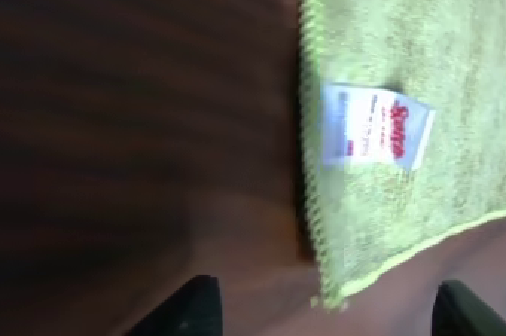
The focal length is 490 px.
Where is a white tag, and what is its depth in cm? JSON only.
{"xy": [378, 127], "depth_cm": 14.2}
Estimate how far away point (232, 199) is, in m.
0.111
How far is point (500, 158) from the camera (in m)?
0.216
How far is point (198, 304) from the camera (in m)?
0.081
